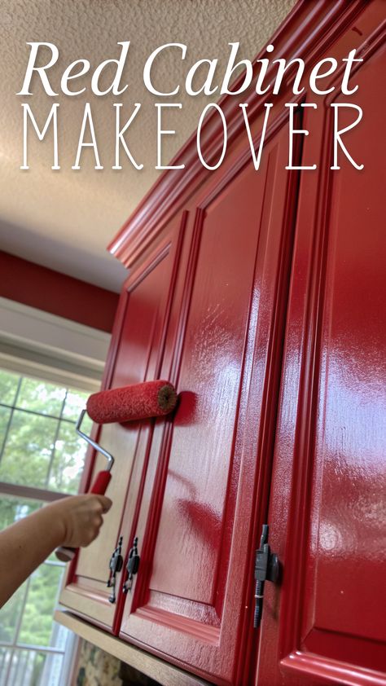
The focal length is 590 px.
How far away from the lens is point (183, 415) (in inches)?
43.7

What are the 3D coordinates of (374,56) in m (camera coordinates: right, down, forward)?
(0.26, -0.41, 0.85)

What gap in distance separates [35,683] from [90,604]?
892 mm

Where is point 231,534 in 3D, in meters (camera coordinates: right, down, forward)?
(0.05, 0.27, 0.84)

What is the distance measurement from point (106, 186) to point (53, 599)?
4.64ft

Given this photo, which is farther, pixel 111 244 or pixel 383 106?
pixel 111 244

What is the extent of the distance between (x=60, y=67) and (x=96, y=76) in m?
0.08

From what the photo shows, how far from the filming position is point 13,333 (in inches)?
83.0

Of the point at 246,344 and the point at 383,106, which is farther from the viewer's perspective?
the point at 246,344

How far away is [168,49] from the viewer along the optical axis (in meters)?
1.23

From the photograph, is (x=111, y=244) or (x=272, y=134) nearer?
(x=272, y=134)

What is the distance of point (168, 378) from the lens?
123cm

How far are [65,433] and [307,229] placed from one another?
160cm

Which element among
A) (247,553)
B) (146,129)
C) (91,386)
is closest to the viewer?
(247,553)

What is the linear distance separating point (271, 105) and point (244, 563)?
2.60 ft

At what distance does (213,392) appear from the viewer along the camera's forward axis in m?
1.02

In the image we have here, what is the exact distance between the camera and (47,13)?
1190mm

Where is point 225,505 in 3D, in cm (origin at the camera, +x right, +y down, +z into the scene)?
(5, 24, 88)

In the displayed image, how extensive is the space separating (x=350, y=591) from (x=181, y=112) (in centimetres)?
114

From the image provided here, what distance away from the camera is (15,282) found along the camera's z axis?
7.14 feet

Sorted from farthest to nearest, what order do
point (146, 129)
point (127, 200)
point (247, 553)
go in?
point (127, 200)
point (146, 129)
point (247, 553)

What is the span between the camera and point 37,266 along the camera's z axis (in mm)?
2242

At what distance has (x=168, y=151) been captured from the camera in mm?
1556
